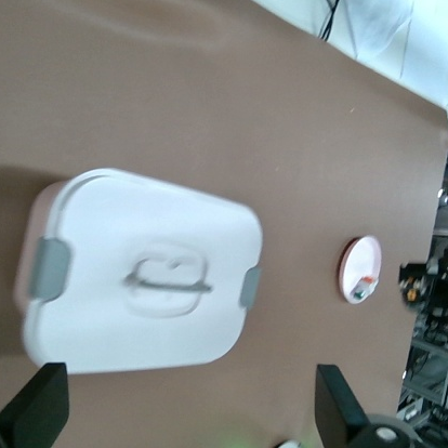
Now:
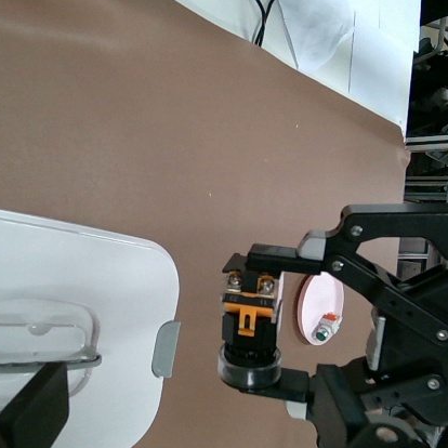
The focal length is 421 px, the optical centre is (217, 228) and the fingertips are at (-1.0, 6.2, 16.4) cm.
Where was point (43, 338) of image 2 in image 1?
[174, 271]
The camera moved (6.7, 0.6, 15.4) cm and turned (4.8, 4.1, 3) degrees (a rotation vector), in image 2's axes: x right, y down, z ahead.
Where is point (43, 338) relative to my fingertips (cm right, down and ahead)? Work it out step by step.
In image 1: (174, 271)
Lens distortion: small
Corrected for the turn = (174, 271) rotated by (-4.8, -4.1, -3) degrees = (146, 311)
Shift in x = 146 - 43 = 103 px
Pixels from centre = 146 - 217 = -71 px
Depth = (focal length * move right - pixels from centre * move ahead) / shift = (421 * 6.7 - (-71) * 15.4) / 103 = (2820.7 - (-1093.4)) / 103 = 3914.1 / 103 = 38.0 cm
Right of the camera = (x - centre x) * depth / focal length = (43 - 217) * 38.0 / 421 = -15.7 cm
Down from the camera = (y - centre y) * depth / focal length = (338 - 228) * 38.0 / 421 = 9.9 cm
Offset = (right, down, depth) - fingertips = (-15.7, 9.9, 38.0) - (-1.0, 6.2, 16.4) = (-14.7, 3.7, 21.6) cm
If I closed now, would that point be between the fingertips? no
